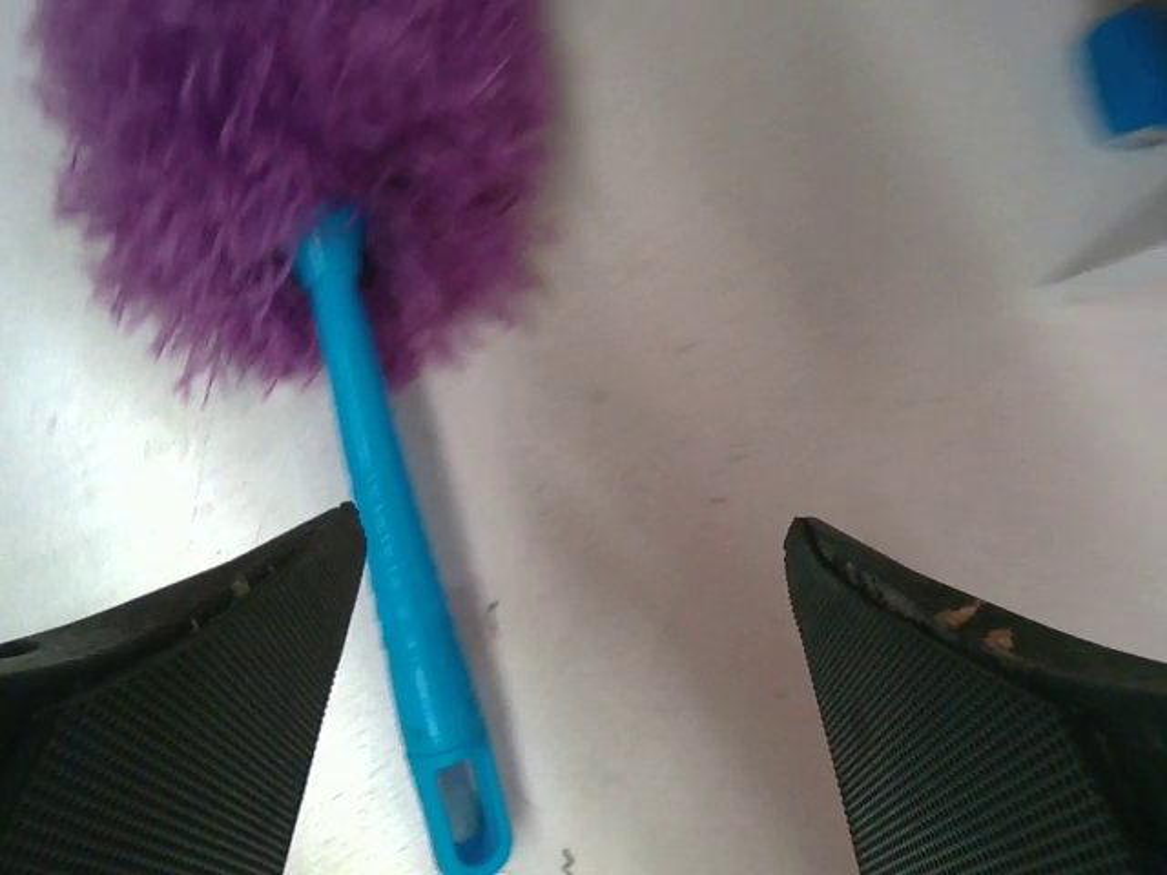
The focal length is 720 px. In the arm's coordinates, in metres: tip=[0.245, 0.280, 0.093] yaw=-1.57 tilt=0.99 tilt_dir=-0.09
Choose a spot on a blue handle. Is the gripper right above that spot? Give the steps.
Blue handle: pixel (444, 728)
Going straight down, the gripper lands at: (538, 526)
Gap right in the picture ≈ -0.027 m
Gap up in the picture ≈ -0.057 m
Picture right, in the arm's axes = (cos(yaw), sin(yaw)) = (cos(-1.57), sin(-1.57)) = (0.001, -1.000)
Picture up, in the arm's axes = (-sin(yaw), cos(yaw)) = (1.000, 0.001)
Move = gap right * picture right + gap up * picture up = -0.027 * (0.001, -1.000) + (-0.057) * (1.000, 0.001) = (-0.057, 0.027) m
Goal = tip + move = (0.245, 0.280) + (-0.057, 0.027) = (0.188, 0.307) m
Distance to move = sqrt((-0.057)^2 + 0.027^2) = 0.063 m
Lined up (within 0.02 m)? 0.063 >= 0.02, so no
